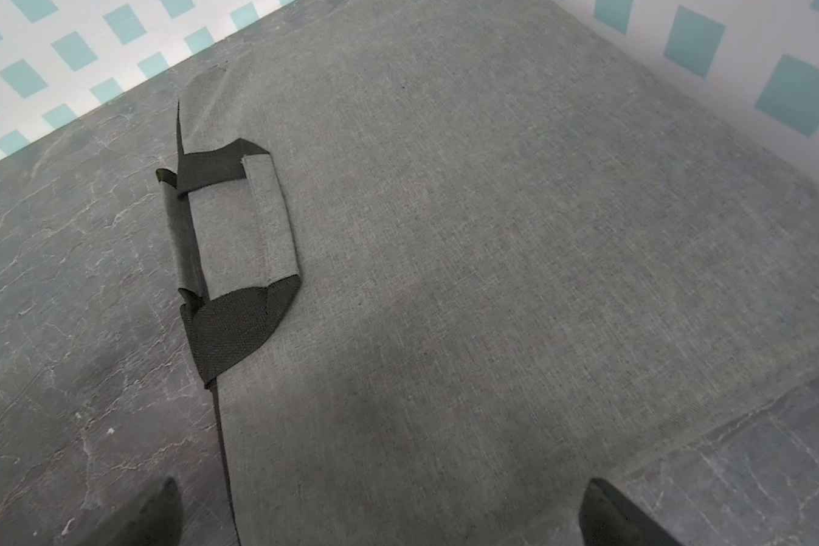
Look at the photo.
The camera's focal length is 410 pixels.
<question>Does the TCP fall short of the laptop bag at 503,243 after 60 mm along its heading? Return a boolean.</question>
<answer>True</answer>
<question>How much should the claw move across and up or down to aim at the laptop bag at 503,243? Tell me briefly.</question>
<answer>Move 58 mm right and 14 mm up to align with the laptop bag at 503,243.</answer>
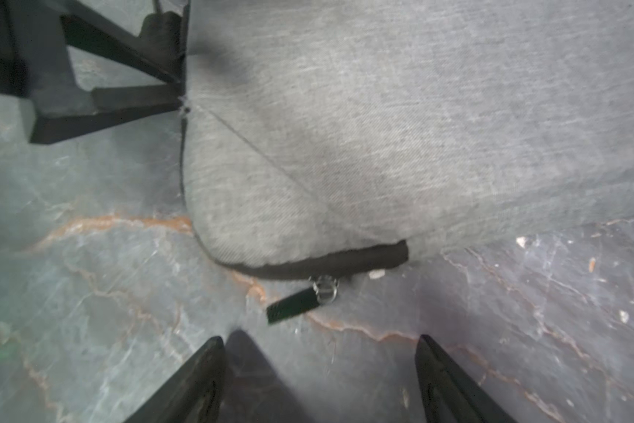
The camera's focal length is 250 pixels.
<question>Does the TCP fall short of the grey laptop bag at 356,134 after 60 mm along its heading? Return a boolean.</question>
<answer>False</answer>
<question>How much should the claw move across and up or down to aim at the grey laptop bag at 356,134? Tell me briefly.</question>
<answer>Move 12 mm right and 72 mm up to align with the grey laptop bag at 356,134.</answer>
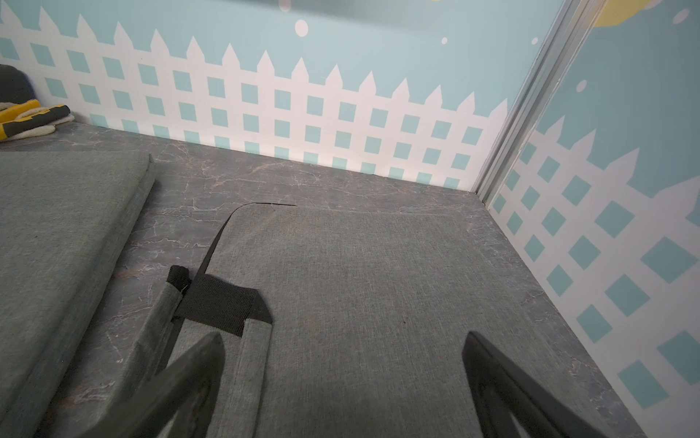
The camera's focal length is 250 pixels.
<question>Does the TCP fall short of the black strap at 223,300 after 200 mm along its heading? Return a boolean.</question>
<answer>False</answer>
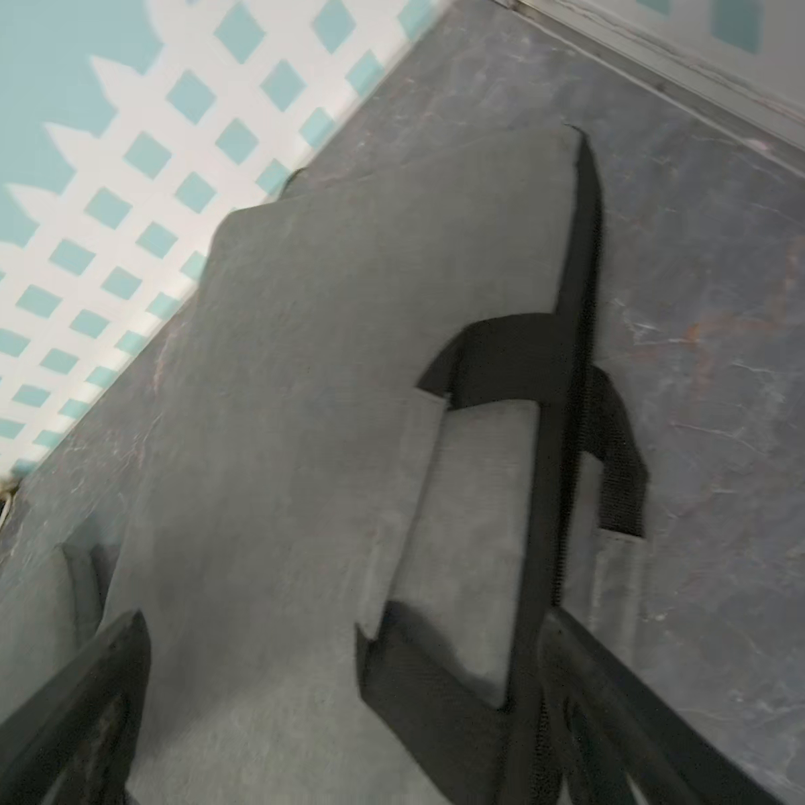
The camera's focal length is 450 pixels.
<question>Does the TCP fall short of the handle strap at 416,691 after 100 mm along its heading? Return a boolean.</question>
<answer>False</answer>
